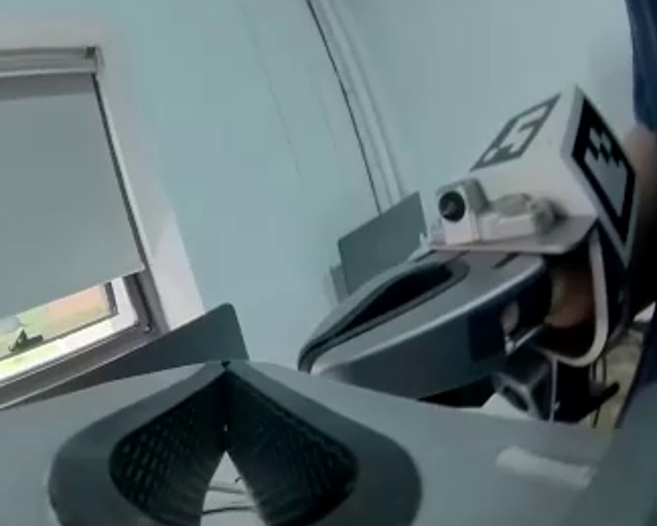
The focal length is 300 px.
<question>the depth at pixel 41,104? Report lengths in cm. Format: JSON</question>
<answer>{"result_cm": 48.3}</answer>
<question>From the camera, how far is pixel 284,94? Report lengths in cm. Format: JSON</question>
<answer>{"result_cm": 101.8}</answer>
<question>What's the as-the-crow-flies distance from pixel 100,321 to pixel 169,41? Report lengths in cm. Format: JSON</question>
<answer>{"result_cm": 98.8}</answer>
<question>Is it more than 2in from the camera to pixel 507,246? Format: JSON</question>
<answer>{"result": true}</answer>
